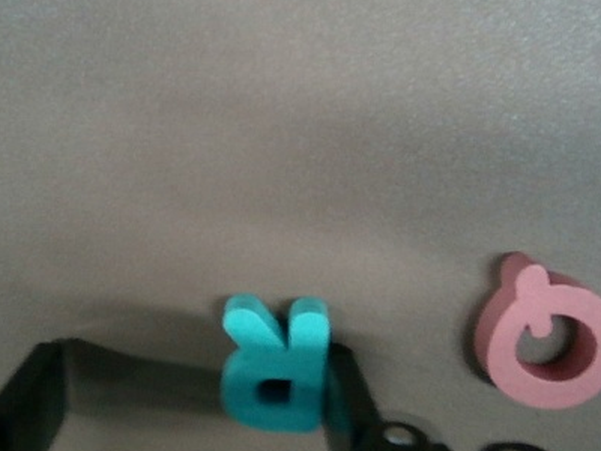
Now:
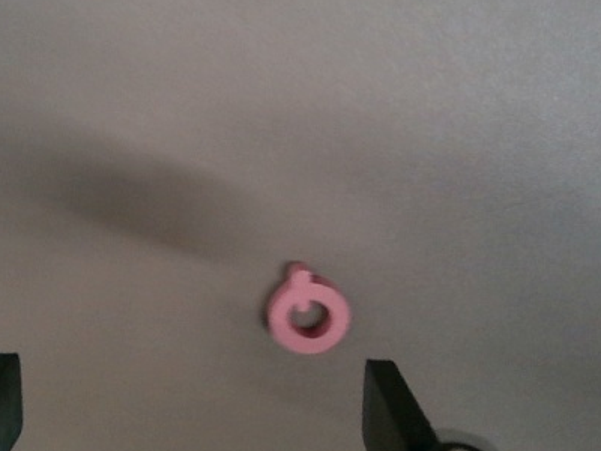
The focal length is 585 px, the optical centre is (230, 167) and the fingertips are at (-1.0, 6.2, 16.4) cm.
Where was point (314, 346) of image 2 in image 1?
[571, 393]
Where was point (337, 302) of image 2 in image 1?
[598, 313]
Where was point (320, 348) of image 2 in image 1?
[582, 394]
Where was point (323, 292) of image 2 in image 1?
[571, 298]
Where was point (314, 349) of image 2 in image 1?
[572, 398]
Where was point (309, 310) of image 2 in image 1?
[551, 332]
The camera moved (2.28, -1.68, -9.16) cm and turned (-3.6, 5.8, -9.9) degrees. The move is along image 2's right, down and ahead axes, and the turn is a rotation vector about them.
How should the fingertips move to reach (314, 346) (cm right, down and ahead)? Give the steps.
In image 1: (571, 393)
Lens distortion: small
Without the rotation = (571, 393) rotated by (3.6, -5.8, 9.9) degrees = (452, 388)
Disparity in x = 452 - 314 = 138 px
Pixels from centre = 452 - 230 = 222 px
Depth = (focal length · move right - pixels from centre · move ahead) / disparity = (585 · 2.28 - 222 · (-9.16)) / 138 = (1333.8 - (-2033.52)) / 138 = 3367.32 / 138 = 24.4 cm
Right of the camera = (x - centre x) · depth / focal length = (314 - 230) · 24.4 / 585 = 3.5 cm
Down from the camera = (y - centre y) · depth / focal length = (346 - 167) · 24.4 / 585 = 7.5 cm
From the fingertips = (right, down, depth) - fingertips = (3.5, 7.5, 24.4) - (-1.0, 6.2, 16.4) = (4.5, 1.3, 8.0) cm
Between the fingers? no
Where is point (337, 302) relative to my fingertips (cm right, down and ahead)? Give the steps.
In image 1: (598, 313)
Lens distortion: small
Without the rotation = (598, 313) rotated by (3.6, -5.8, 9.9) degrees = (491, 320)
Disparity in x = 491 - 337 = 154 px
Pixels from centre = 491 - 230 = 261 px
Depth = (focal length · move right - pixels from centre · move ahead) / disparity = (585 · 2.28 - 261 · (-9.16)) / 154 = (1333.8 - (-2390.76)) / 154 = 3724.56 / 154 = 24.2 cm
Right of the camera = (x - centre x) · depth / focal length = (337 - 230) · 24.2 / 585 = 4.4 cm
Down from the camera = (y - centre y) · depth / focal length = (302 - 167) · 24.2 / 585 = 5.6 cm
From the fingertips = (right, down, depth) - fingertips = (4.4, 5.6, 24.2) - (-1.0, 6.2, 16.4) = (5.4, -0.6, 7.8) cm
Between the fingers? no
